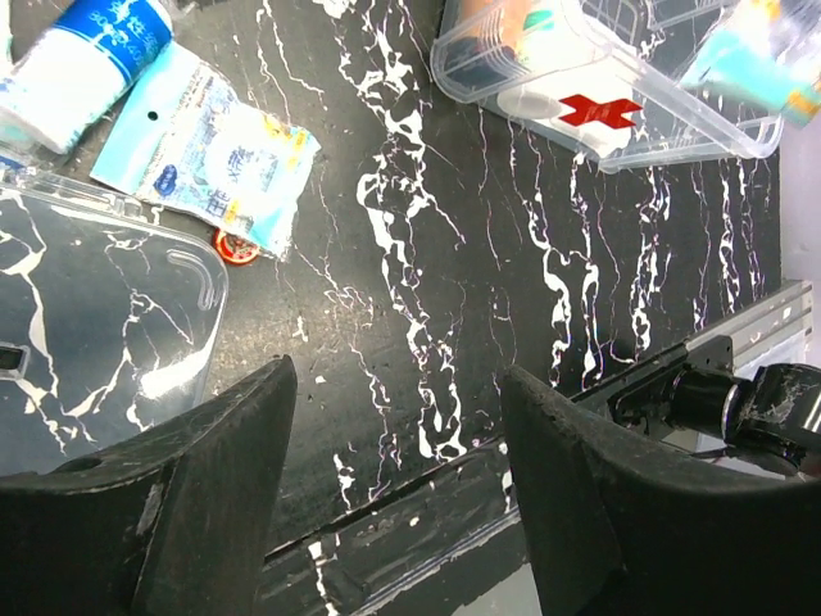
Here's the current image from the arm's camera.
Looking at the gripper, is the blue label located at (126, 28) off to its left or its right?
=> Left
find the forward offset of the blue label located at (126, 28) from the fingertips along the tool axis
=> About 15.0 cm
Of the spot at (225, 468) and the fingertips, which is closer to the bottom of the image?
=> The spot at (225, 468)
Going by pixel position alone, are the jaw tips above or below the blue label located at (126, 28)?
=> Below
